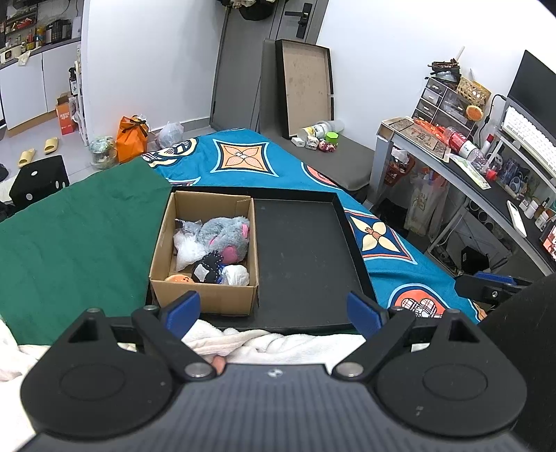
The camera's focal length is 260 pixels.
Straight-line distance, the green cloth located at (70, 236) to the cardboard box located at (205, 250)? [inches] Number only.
12
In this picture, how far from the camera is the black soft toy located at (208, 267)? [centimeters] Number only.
36
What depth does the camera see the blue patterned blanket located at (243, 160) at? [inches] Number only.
27
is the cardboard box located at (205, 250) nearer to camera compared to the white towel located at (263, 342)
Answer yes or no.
No
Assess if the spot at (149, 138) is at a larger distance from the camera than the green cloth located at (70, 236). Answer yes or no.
Yes
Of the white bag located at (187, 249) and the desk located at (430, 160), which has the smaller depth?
white bag
